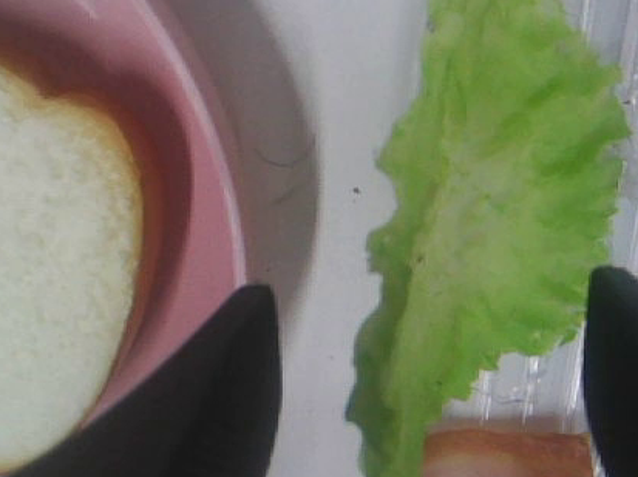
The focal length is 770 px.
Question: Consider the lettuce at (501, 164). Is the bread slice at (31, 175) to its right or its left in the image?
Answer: left

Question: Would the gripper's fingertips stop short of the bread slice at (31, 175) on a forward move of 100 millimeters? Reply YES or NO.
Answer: NO

